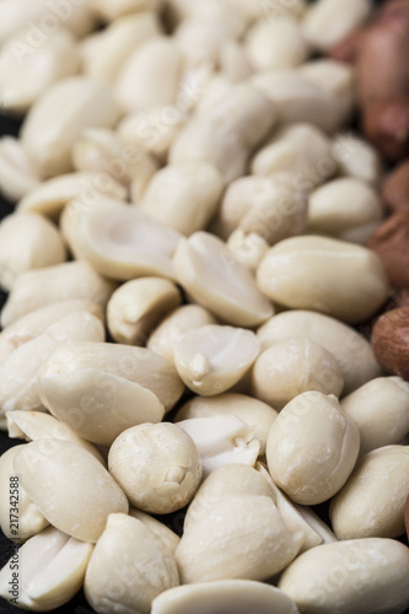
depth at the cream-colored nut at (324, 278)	12.1 cm.
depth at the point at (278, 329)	11.8 cm.
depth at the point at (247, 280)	12.3 cm.
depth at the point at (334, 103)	15.3 cm.
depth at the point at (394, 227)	13.1 cm.
